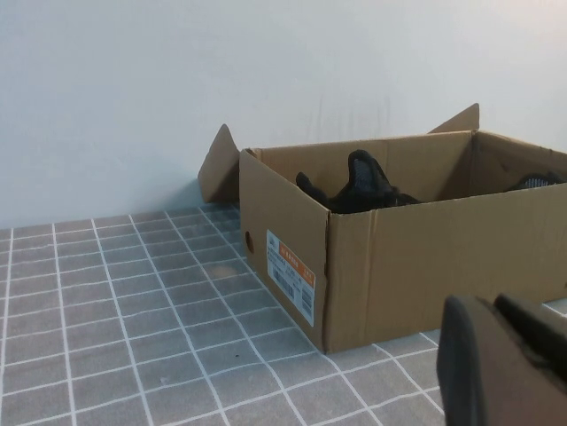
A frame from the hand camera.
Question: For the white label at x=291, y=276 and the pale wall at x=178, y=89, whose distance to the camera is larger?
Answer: The pale wall

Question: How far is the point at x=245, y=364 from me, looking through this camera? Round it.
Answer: Around 43 centimetres

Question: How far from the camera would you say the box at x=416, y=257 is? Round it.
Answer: Around 44 centimetres

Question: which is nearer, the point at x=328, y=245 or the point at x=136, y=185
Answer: The point at x=328, y=245

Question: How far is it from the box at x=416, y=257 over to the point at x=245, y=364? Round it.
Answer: Around 16 centimetres

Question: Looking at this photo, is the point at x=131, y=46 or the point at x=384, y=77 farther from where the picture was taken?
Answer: The point at x=384, y=77

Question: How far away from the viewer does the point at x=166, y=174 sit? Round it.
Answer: Around 74 centimetres

